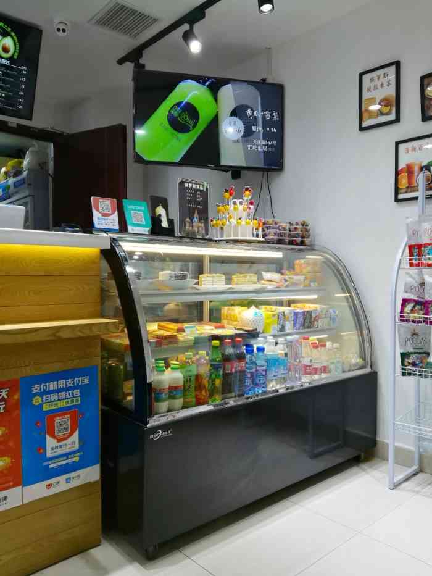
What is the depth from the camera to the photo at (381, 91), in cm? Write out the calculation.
Edge pixels: (379, 65), (379, 127)
True size across the line of sight ≈ 34.8 cm
Apparent size = 127 − 65 = 62 px
Focal length ≈ 430 px
Distance = focal length × true size ÷ apparent size = 430 × 34.8 ÷ 62 = 241.4 cm
